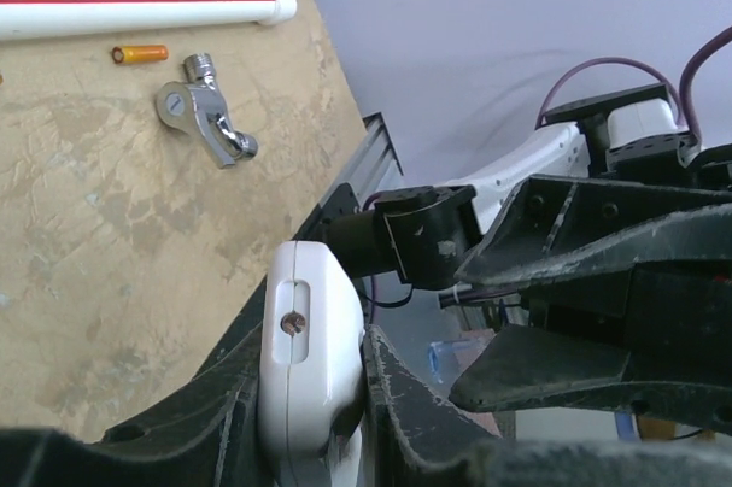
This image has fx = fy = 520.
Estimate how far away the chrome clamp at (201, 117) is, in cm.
32.7
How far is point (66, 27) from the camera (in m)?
0.267
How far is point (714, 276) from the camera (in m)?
0.206
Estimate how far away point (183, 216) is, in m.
0.345
